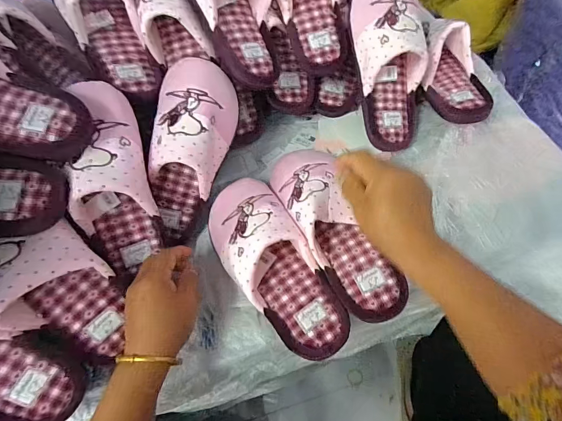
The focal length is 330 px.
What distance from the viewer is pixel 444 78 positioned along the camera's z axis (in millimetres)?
509

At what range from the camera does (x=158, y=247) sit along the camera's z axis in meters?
0.458

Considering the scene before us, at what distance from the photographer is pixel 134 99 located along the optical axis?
1.536ft

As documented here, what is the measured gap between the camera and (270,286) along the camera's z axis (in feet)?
1.355

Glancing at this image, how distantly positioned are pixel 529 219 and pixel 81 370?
0.568 m

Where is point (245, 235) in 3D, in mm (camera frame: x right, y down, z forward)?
(-41, 30, 410)

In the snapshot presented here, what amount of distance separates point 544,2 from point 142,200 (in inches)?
38.71

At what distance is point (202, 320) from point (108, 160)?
0.217 metres

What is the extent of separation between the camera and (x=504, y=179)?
0.428 metres

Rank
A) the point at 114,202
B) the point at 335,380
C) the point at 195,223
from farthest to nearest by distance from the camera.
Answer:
the point at 335,380, the point at 195,223, the point at 114,202

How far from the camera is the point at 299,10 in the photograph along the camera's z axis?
1.625 ft

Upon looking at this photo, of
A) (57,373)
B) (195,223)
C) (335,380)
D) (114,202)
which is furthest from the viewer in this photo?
(335,380)

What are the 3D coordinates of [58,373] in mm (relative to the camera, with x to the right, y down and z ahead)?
(-230, 171, 373)

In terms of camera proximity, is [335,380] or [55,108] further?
[335,380]

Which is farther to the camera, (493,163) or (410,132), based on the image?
(410,132)

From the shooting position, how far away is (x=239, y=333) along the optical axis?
0.417m

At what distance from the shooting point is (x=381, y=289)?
387 mm

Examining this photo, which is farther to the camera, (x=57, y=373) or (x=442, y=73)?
(x=442, y=73)

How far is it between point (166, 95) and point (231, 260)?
0.229m

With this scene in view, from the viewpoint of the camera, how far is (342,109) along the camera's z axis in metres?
0.554

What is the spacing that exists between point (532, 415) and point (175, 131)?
452mm

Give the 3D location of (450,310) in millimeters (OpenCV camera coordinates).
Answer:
(154, 91, 286)

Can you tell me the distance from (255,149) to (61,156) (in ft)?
0.883
